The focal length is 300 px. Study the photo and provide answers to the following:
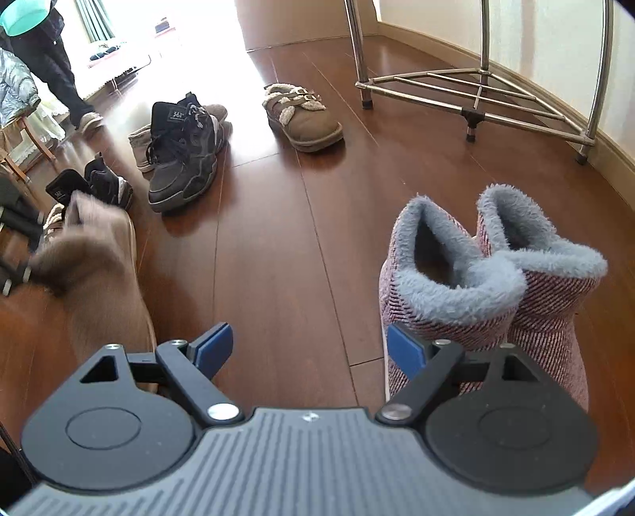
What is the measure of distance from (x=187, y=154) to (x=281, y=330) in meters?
0.34

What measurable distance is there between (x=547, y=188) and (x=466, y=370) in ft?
1.42

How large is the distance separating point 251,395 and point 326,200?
263 mm

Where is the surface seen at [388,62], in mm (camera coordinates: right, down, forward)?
(235, -648, 784)

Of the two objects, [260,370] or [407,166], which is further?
[407,166]

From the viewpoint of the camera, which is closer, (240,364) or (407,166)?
(240,364)

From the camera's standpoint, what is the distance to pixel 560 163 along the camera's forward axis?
370 mm

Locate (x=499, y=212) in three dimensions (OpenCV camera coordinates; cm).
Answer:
(15.8, -4.2, 21.7)

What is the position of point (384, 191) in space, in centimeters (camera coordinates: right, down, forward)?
(9.2, -9.5, 38.7)

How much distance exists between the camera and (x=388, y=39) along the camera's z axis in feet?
3.48

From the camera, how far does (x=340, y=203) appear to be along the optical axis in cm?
38.7

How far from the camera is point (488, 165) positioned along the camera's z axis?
389 millimetres

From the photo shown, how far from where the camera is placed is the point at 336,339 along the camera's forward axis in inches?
10.68

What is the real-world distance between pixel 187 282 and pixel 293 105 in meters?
0.35

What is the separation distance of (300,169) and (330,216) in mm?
128

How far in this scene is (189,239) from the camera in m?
0.40

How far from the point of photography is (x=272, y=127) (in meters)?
0.57

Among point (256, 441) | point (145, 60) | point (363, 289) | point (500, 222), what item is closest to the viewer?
point (256, 441)

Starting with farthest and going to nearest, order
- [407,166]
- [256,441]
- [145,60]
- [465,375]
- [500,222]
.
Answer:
[145,60]
[407,166]
[500,222]
[465,375]
[256,441]

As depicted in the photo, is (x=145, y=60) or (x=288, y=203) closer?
(x=288, y=203)

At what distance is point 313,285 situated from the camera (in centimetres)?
31.4

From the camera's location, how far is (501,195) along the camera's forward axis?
0.21m

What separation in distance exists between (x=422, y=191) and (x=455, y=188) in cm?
5.0
